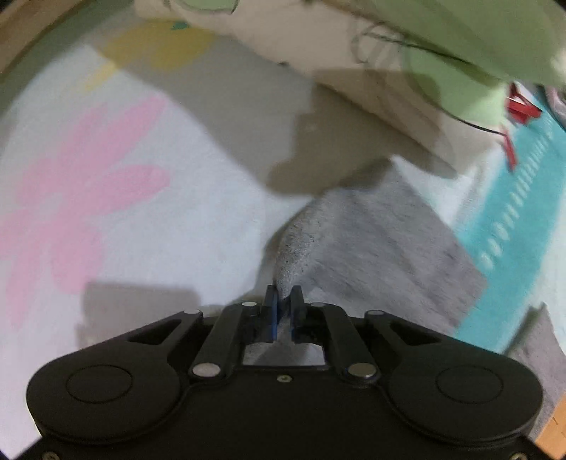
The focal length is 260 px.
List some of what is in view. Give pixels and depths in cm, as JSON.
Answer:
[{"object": "grey pants", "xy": [371, 247], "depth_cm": 16.0}]

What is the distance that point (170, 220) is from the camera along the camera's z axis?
0.180 m

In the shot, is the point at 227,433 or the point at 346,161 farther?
the point at 346,161

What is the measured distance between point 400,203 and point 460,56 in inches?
4.41

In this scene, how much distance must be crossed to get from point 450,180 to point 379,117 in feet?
0.258

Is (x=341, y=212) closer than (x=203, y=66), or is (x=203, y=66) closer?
(x=341, y=212)

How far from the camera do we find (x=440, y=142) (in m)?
0.168

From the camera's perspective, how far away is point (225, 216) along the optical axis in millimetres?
179

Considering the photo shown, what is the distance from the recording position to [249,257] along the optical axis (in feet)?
0.554

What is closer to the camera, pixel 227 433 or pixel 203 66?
pixel 227 433

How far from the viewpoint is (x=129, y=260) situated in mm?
172

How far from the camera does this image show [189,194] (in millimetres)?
186

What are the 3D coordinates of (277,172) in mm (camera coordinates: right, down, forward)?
(-8, -47, 188)

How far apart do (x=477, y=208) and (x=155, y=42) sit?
437 mm

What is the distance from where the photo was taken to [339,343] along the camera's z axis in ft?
0.229

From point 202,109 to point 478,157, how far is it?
237 mm

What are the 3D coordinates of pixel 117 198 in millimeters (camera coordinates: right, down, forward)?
(-144, -33, 189)

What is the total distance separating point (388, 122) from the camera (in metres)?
0.194
